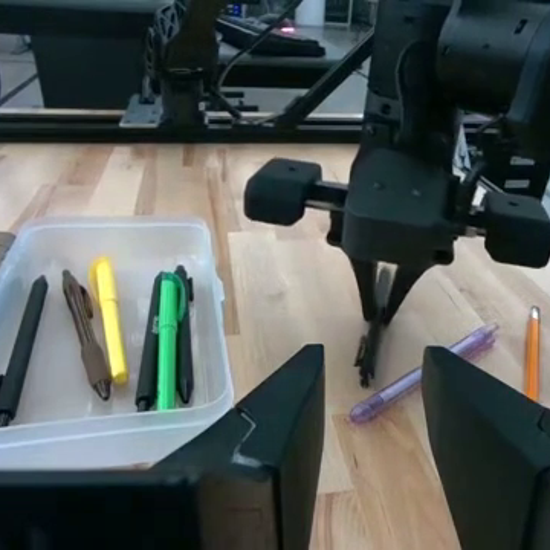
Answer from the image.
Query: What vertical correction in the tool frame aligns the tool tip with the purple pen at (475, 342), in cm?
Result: down 10.1
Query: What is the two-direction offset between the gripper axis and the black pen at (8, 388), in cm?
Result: left 18.3, down 9.0
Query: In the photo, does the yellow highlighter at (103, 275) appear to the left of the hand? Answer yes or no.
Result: Yes
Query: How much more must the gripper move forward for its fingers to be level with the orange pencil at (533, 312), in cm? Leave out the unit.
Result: 24.8
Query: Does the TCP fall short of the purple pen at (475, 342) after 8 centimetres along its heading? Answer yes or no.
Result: Yes
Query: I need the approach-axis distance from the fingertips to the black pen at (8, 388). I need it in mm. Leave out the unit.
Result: 130
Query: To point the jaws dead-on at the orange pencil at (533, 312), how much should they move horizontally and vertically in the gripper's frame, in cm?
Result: right 14.4, down 9.6
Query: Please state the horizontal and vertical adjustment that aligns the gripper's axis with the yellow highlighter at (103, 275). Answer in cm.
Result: left 17.3, down 6.2
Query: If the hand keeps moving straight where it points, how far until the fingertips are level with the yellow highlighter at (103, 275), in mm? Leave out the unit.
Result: 234
